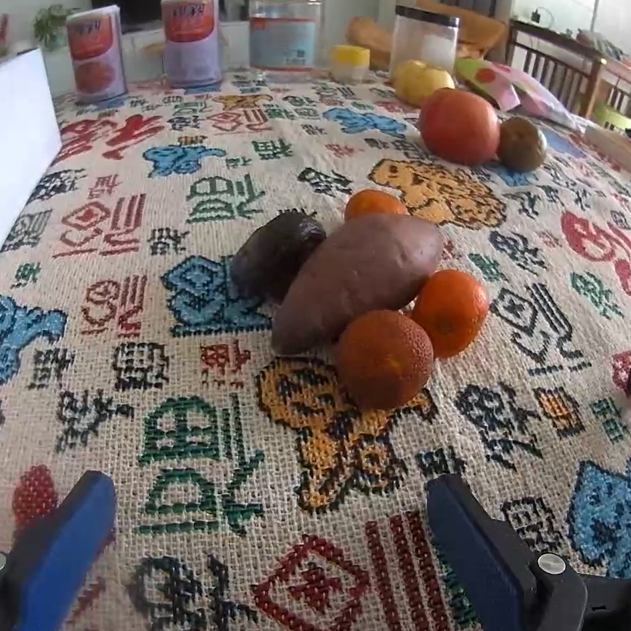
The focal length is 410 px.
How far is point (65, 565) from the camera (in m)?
0.077
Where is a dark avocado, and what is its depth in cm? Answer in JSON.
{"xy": [278, 255], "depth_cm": 14.8}
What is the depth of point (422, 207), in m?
0.220
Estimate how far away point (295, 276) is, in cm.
15.1
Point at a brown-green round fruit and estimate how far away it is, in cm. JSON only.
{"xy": [523, 143], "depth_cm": 24.9}
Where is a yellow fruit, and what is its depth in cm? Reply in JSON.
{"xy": [421, 81], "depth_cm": 33.6}
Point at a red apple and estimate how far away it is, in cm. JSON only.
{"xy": [459, 125], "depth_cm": 24.2}
